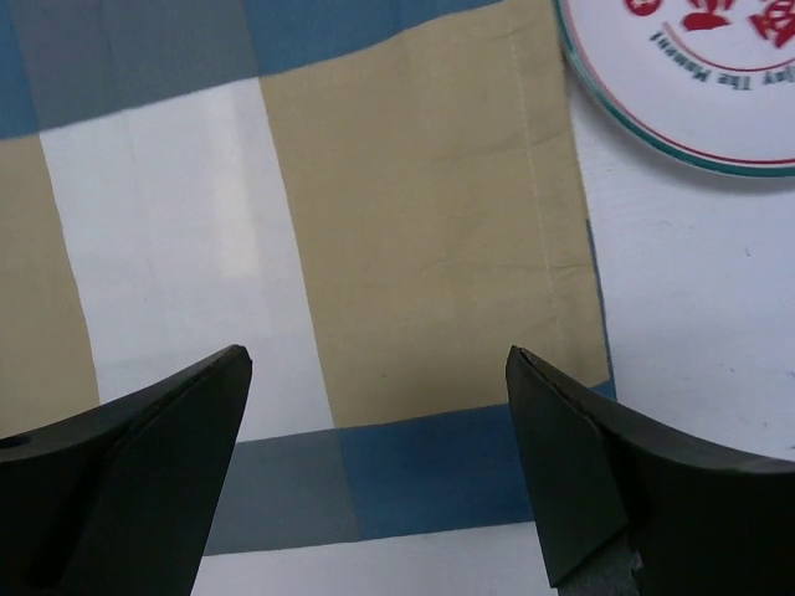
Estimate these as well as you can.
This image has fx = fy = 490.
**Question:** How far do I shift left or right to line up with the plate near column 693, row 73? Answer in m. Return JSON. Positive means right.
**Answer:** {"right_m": 0.151}

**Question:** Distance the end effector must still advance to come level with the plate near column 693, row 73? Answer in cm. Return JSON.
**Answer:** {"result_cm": 15.8}

